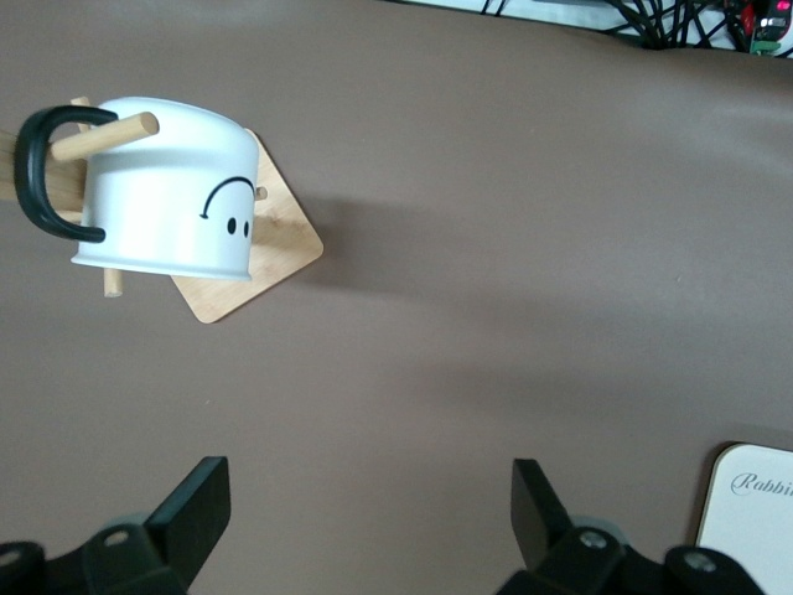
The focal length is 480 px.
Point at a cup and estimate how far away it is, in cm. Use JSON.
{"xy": [169, 198], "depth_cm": 24.2}
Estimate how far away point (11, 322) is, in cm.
53.8
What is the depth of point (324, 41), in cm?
51.8
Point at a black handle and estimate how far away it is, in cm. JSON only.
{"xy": [40, 127], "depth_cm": 20.9}
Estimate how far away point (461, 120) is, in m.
0.523
